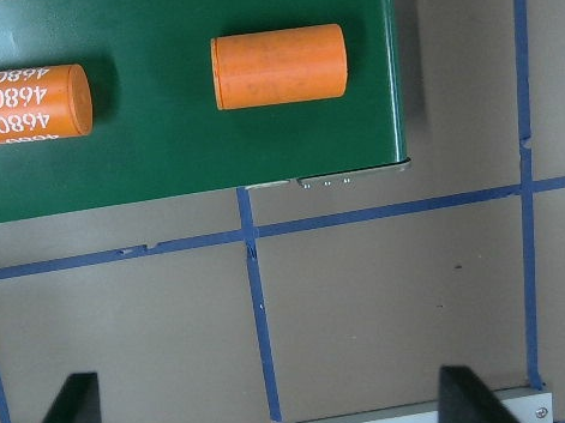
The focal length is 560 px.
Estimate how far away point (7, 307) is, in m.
0.487
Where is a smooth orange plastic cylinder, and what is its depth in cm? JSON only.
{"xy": [287, 66], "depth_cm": 34.5}
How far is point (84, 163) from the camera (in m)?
0.386
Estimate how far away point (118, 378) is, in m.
0.505
